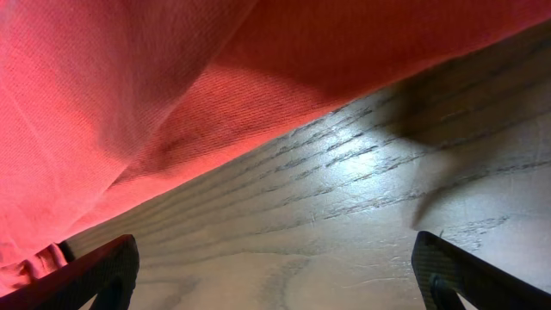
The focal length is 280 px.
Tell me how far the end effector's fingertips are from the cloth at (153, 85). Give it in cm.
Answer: 7.0
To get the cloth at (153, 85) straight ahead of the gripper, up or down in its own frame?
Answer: up
